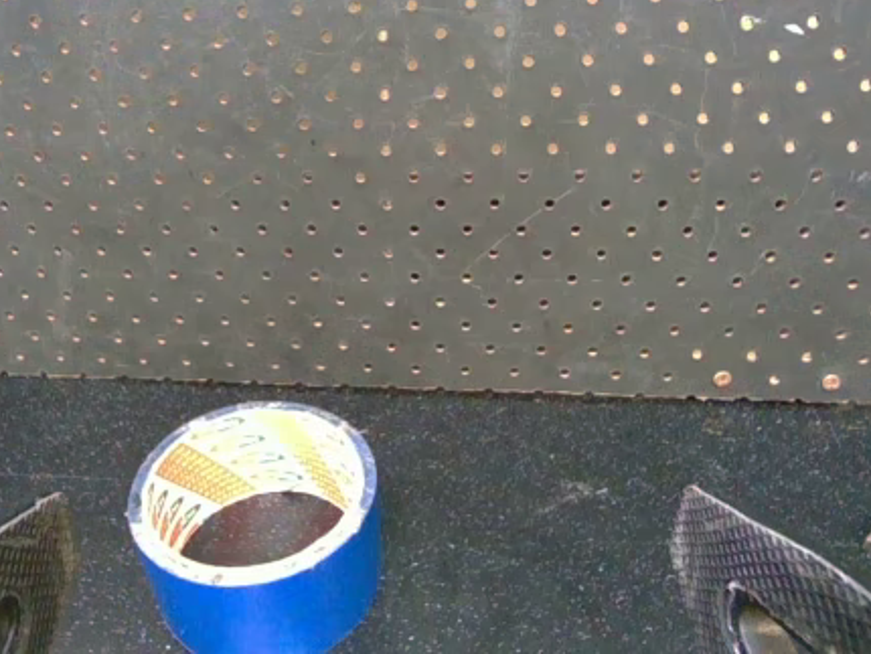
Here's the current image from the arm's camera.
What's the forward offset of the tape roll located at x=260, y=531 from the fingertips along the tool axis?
Looks like 13.2 centimeters.

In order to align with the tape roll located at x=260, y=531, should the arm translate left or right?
Easy: left.

